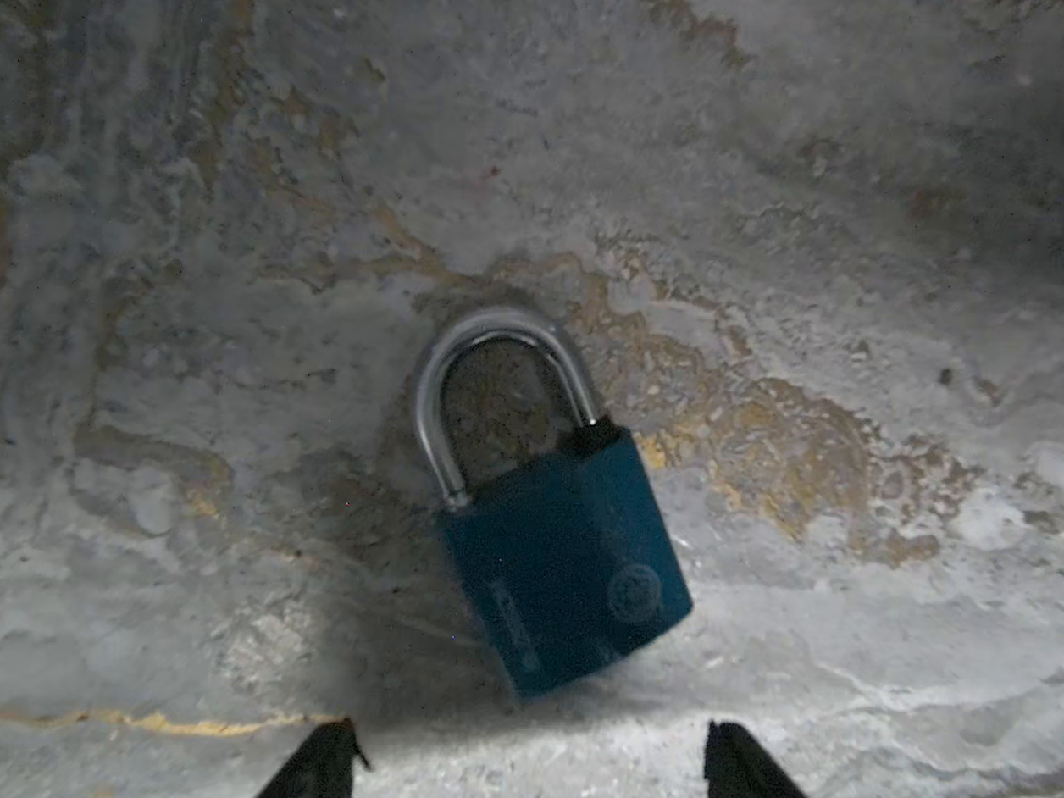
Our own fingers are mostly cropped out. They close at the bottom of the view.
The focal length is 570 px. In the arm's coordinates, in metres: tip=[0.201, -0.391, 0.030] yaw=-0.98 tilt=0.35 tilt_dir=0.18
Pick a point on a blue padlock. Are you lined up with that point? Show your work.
Blue padlock: pixel (555, 539)
Going straight down, the gripper lands at: (512, 688)
Gap right in the image ≈ 0.005 m
Gap up in the image ≈ 0.034 m
Image right, in the arm's axes = (cos(yaw), sin(yaw)) = (cos(-0.98), sin(-0.98)) = (0.557, -0.830)
Image up, in the arm's axes = (-sin(yaw), cos(yaw)) = (0.830, 0.557)
Move = gap right × image right + gap up × image up = 0.005 × (0.557, -0.830) + 0.034 × (0.830, 0.557) = (0.031, 0.015) m
Goal = tip + move = (0.201, -0.391) + (0.031, 0.015) = (0.232, -0.376) m
Distance to move = √(0.031² + 0.015²) = 0.034 m
Lined up (within 0.02 m)? 0.034 ≥ 0.02, so no
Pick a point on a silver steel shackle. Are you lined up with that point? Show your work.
Silver steel shackle: pixel (504, 320)
Going straight down, the gripper lands at: (512, 688)
Gap right in the image ≈ -0.003 m
Gap up in the image ≈ 0.068 m
Image right, in the arm's axes = (cos(yaw), sin(yaw)) = (cos(-0.98), sin(-0.98)) = (0.557, -0.830)
Image up, in the arm's axes = (-sin(yaw), cos(yaw)) = (0.830, 0.557)
Move = gap right × image right + gap up × image up = -0.003 × (0.557, -0.830) + 0.068 × (0.830, 0.557) = (0.055, 0.040) m
Goal = tip + move = (0.201, -0.391) + (0.055, 0.040) = (0.256, -0.351) m
Distance to move = √(0.055² + 0.040²) = 0.068 m
Lined up (within 0.02 m)? 0.068 ≥ 0.02, so no
